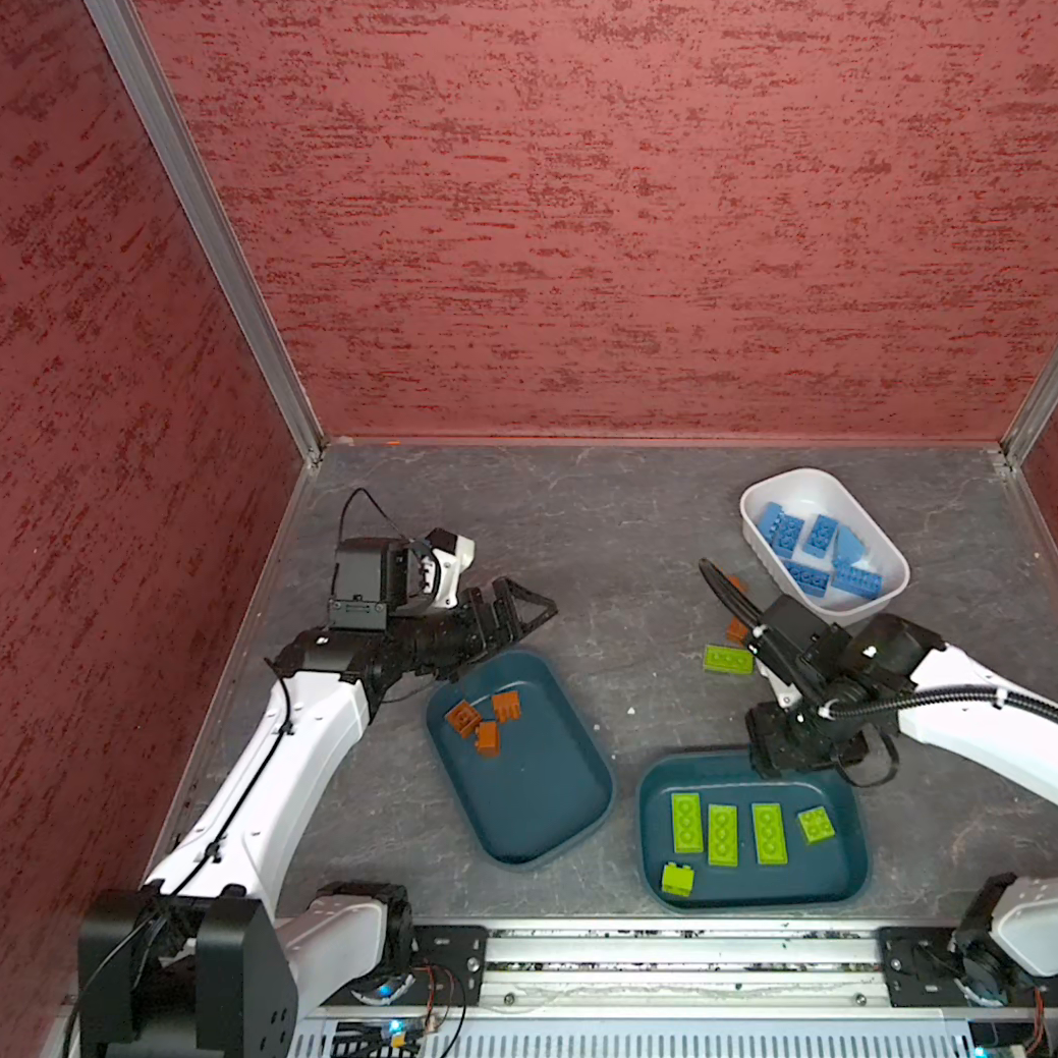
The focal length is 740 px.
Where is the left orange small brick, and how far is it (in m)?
(466, 720), 0.904 m
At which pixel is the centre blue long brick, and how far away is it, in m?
(818, 540), 1.099 m
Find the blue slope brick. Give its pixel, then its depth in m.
(847, 547), 1.109 m
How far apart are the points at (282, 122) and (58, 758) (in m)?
0.74
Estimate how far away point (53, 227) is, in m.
0.72
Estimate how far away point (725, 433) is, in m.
1.28
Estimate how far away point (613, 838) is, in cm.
83.6
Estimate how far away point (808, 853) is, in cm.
82.6
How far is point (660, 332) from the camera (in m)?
1.11
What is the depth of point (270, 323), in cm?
110.2
